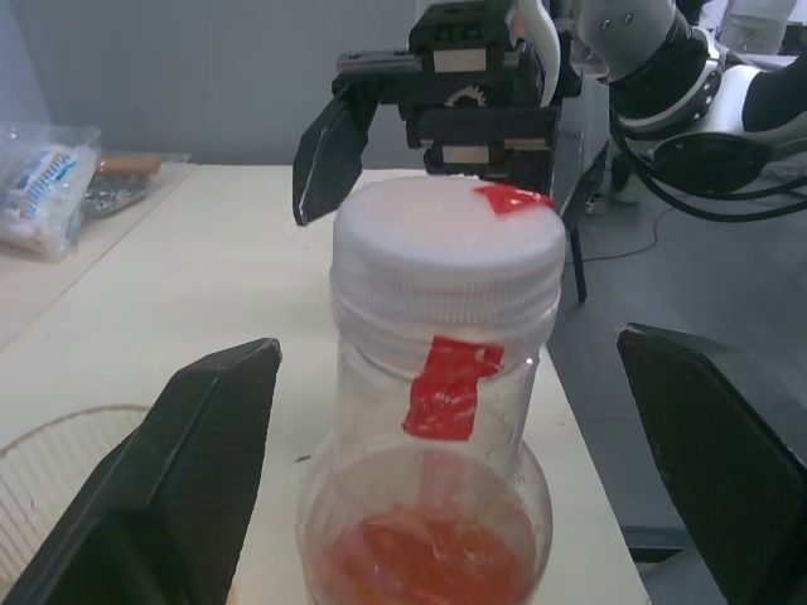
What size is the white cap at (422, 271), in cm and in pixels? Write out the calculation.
True span ≈ 3.7 cm
Endpoints: (332, 269), (560, 275)
Apparent span = sqrt((560 - 332)^2 + (275 - 269)^2) = 228 px
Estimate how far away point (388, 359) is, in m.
0.079
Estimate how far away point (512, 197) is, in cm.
8.5
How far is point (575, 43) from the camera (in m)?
0.259
